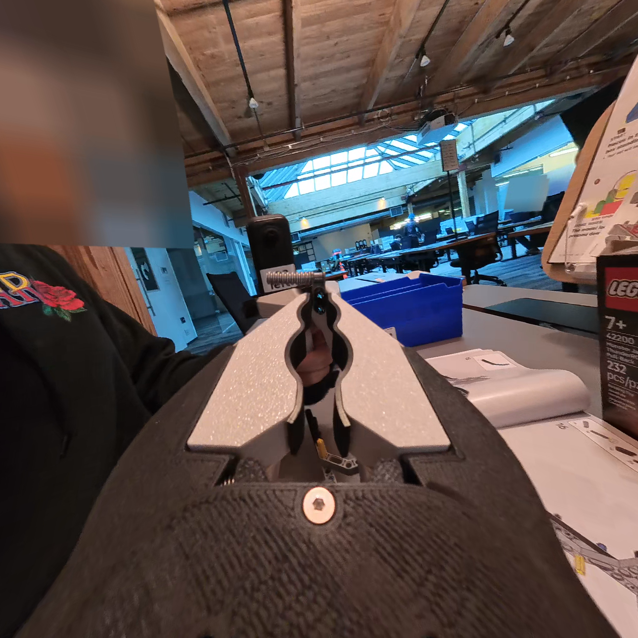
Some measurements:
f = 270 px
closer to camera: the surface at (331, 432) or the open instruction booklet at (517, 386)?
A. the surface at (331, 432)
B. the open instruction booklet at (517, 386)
B
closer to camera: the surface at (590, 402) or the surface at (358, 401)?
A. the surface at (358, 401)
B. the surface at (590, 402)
A
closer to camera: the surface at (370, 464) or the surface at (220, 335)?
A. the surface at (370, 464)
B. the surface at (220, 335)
A
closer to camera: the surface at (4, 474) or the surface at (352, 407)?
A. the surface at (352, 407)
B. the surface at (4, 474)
A
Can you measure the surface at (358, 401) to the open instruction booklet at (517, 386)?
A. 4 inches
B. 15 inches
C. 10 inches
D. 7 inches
C
